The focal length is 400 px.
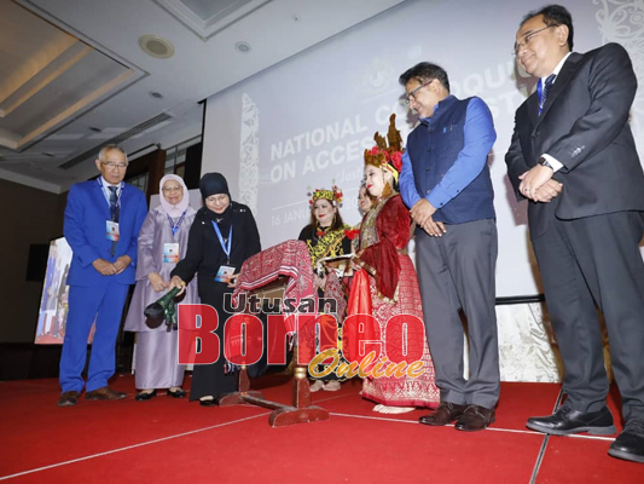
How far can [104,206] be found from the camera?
307cm

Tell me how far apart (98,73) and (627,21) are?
606cm

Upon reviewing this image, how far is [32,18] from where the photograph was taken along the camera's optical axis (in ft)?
16.2

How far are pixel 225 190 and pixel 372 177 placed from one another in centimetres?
106

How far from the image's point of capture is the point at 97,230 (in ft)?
9.83

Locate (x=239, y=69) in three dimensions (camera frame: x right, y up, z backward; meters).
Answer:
(-1.08, 2.27, -5.25)

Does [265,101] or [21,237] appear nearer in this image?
[265,101]

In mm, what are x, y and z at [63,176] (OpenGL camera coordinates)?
(-5651, 1442, -8837)

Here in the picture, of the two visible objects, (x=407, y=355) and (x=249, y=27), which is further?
(x=249, y=27)

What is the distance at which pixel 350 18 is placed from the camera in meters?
4.27

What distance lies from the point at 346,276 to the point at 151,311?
3.85 feet

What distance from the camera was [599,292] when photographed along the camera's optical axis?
4.38 ft

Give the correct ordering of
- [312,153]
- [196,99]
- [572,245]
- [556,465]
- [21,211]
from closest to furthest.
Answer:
1. [556,465]
2. [572,245]
3. [312,153]
4. [196,99]
5. [21,211]

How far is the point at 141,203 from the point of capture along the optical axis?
326 centimetres

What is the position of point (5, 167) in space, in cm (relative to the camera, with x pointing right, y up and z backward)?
(-649, 153, -832)

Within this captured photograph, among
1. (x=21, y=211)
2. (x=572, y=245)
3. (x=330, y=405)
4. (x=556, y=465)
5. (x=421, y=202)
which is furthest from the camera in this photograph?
(x=21, y=211)

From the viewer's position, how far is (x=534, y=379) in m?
2.88

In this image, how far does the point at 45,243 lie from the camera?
8594 millimetres

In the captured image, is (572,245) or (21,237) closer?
(572,245)

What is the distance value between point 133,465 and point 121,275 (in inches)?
79.6

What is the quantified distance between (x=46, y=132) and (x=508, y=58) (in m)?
7.19

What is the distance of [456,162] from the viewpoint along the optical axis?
1.75 m

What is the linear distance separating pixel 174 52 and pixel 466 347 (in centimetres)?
473
